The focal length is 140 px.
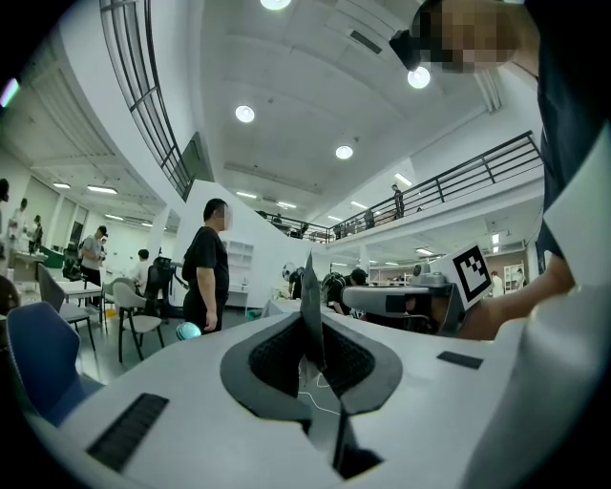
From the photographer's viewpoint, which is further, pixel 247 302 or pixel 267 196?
pixel 267 196

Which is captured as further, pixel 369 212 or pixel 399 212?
pixel 369 212

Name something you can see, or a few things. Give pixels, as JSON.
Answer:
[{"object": "packet", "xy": [310, 297]}]

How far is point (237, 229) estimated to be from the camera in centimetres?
450.8

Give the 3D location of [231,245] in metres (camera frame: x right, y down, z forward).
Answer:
(-2.342, 0.097, 4.236)

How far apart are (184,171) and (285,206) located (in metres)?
7.268

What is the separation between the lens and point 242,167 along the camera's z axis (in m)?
7.197

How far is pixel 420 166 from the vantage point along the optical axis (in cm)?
393.3

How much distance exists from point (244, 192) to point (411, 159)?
9.748 m

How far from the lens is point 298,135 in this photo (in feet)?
17.033

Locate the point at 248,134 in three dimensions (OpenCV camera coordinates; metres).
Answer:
(-2.476, -4.683, 5.123)

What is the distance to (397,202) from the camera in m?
4.551

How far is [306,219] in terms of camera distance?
11.515m

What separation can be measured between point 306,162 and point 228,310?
23.646 feet

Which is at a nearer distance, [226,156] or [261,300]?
[261,300]

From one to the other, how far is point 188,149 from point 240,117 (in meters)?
3.881

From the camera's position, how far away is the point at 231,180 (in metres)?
8.220

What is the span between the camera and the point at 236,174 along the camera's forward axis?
7.700 m
